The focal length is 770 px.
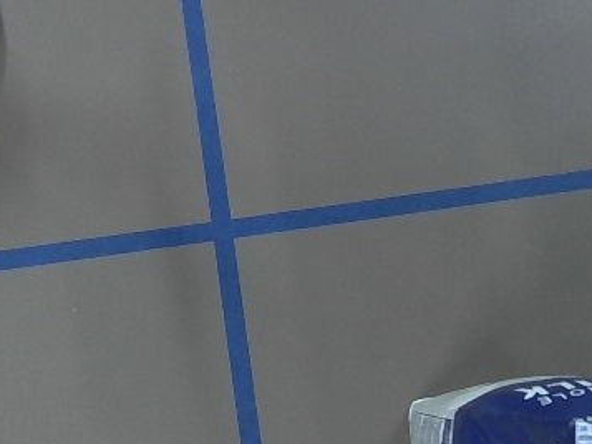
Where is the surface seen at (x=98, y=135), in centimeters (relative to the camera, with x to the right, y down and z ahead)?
(-10.0, -4.4, 40.5)

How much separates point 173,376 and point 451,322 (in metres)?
0.14

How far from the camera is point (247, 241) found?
39.2 cm

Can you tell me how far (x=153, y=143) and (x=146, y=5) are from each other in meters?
0.07

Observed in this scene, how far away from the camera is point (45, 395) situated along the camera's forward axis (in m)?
0.38

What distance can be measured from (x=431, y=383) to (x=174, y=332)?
0.13 metres

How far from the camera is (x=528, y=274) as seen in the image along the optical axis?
1.268ft

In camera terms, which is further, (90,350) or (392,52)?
(392,52)

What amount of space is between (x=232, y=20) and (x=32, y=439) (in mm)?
234

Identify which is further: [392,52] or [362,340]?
[392,52]

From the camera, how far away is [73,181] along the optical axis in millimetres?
400

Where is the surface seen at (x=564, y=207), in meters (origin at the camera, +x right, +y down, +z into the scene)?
(0.139, -0.008, 0.394)

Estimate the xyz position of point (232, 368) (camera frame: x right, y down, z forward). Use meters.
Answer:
(-0.031, 0.072, 0.378)

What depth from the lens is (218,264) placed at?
389 mm

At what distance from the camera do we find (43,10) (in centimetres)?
42.0

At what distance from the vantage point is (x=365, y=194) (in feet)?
1.30

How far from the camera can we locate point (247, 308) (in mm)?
384

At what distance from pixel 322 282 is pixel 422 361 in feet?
0.21

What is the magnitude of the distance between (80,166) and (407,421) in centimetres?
20.8

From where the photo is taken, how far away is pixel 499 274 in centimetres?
38.7
